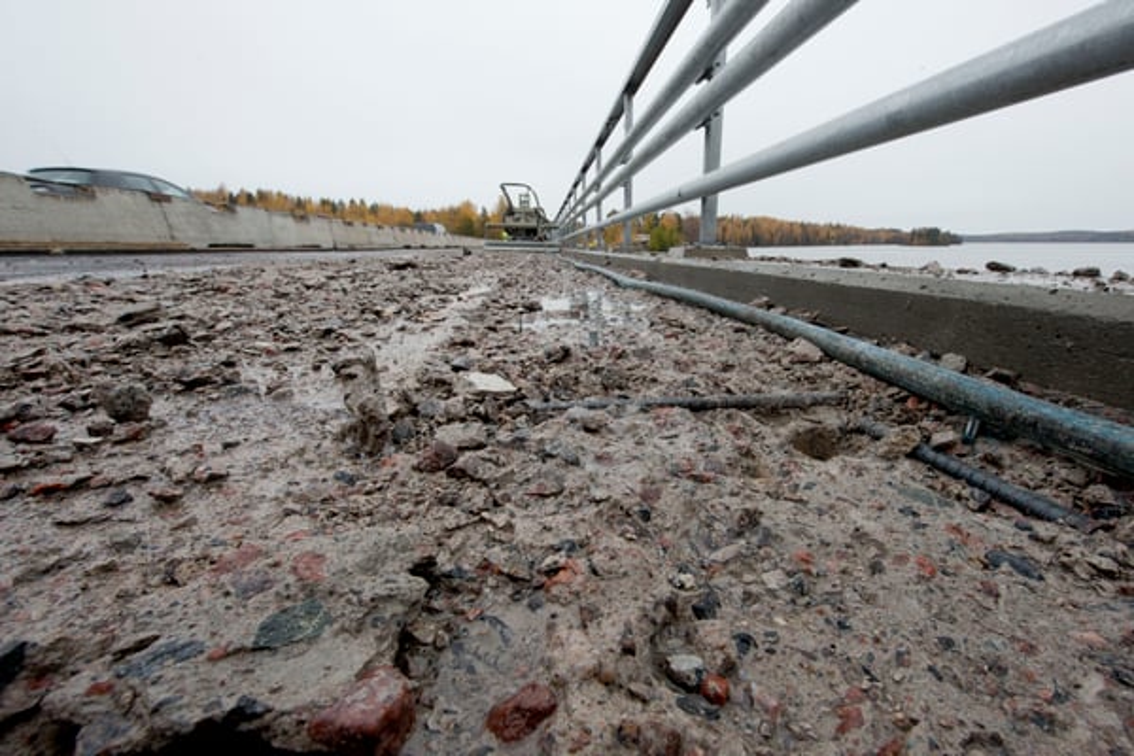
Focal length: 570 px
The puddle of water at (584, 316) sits 80 inches from the camera.
